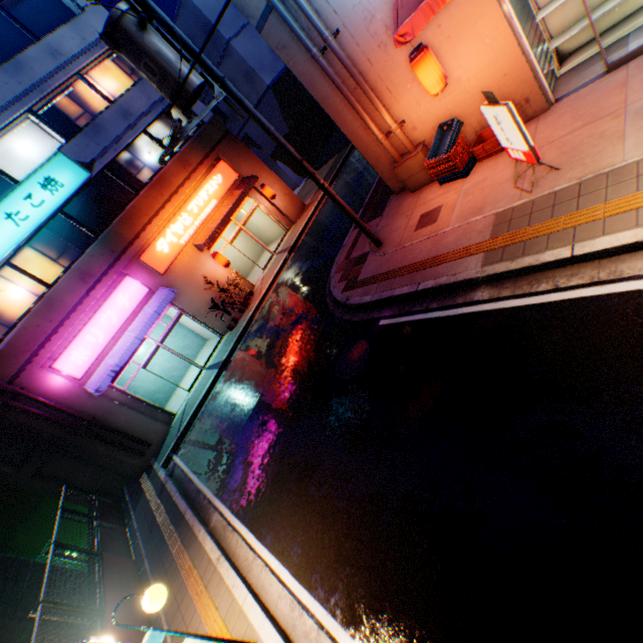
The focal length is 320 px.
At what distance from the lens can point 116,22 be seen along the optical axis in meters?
5.62

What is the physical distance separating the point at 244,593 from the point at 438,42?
11.4 meters

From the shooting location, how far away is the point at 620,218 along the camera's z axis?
14.6 feet

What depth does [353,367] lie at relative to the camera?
7.35 metres

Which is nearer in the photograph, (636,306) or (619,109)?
(636,306)

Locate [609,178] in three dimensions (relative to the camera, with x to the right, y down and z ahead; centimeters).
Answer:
(443, -220, 495)

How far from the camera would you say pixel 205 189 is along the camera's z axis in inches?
647

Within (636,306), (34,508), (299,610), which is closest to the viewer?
(636,306)

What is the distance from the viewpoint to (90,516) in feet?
34.2

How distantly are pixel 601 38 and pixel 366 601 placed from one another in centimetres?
1161

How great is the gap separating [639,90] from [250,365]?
467 inches

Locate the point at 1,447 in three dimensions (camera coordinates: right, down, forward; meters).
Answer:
(-12.29, 4.84, 12.35)

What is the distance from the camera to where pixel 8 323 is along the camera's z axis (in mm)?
12031

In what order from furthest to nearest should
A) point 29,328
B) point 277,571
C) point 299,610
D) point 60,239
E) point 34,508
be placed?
point 34,508 > point 60,239 > point 29,328 > point 277,571 > point 299,610

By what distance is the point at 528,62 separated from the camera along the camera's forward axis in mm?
6648

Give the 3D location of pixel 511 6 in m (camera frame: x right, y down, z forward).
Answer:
(3.86, -6.38, 6.51)

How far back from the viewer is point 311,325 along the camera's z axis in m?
10.2

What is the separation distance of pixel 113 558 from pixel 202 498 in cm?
278

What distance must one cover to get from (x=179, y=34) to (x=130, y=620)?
39.8 feet

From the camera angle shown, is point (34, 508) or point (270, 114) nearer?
point (270, 114)

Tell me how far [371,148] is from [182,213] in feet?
33.6

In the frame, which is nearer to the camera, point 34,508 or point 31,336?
point 31,336

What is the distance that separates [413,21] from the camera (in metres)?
5.99
